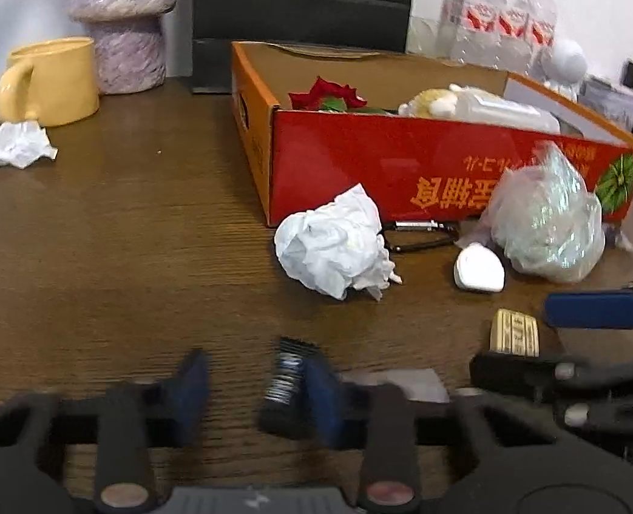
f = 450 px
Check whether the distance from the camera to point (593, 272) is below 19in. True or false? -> True.
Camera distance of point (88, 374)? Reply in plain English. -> Point (88, 374) has a depth from the camera of 161mm.
